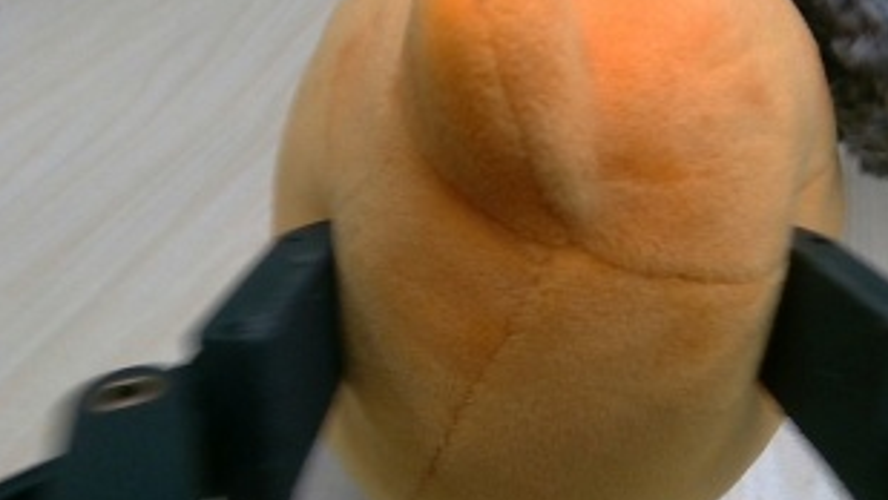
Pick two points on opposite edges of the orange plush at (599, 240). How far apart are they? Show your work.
Real size ~ 7.8 cm
Opposite edges: (279, 144), (780, 295)
Size in the image = sqrt((780 - 279)**2 + (295 - 144)**2) = 523 px
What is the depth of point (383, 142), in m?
0.079
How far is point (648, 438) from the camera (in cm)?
8.0
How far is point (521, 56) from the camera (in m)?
0.066
